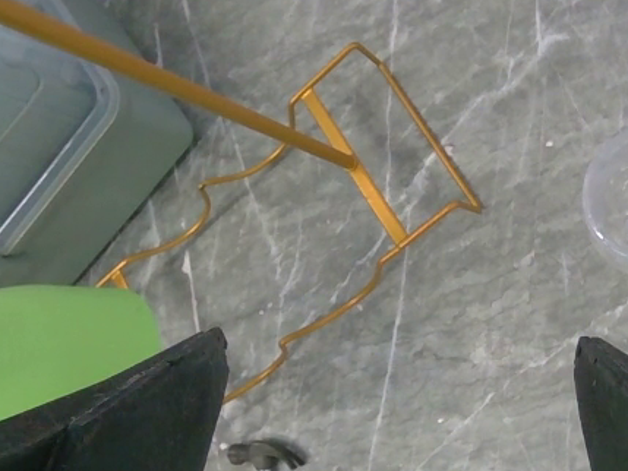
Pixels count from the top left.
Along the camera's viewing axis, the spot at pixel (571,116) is 43.3 cm out.
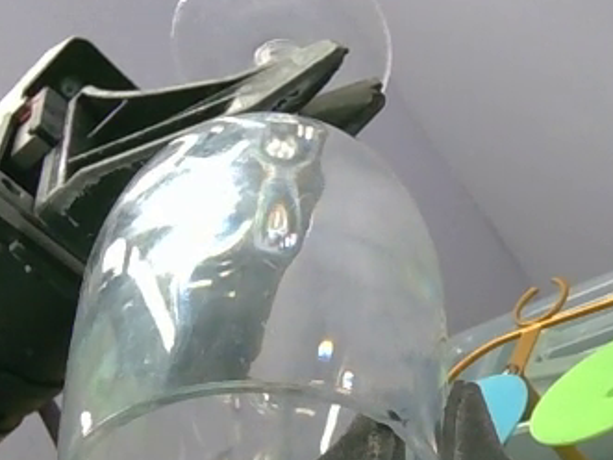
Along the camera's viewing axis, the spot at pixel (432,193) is 98.6 cm out.
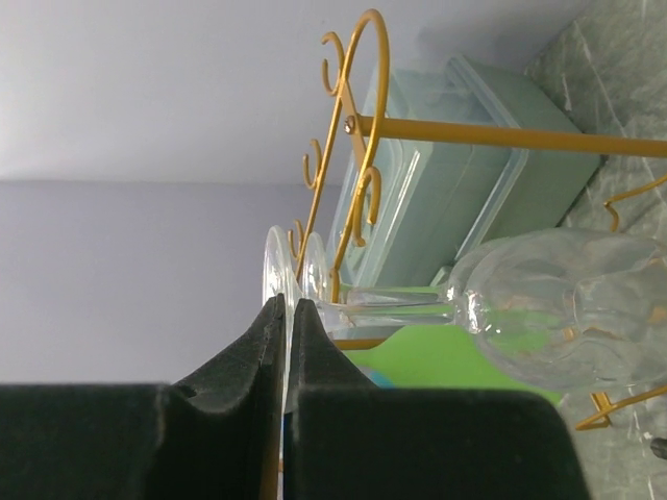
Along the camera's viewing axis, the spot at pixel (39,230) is 85.4 cm out.
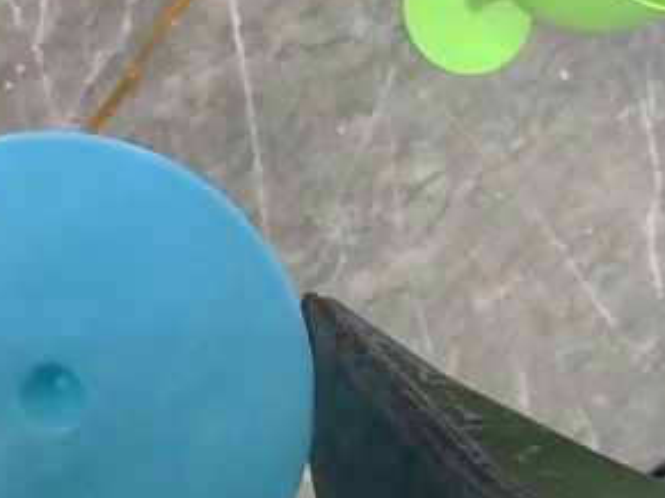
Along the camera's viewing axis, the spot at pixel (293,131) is 53.8 cm out.
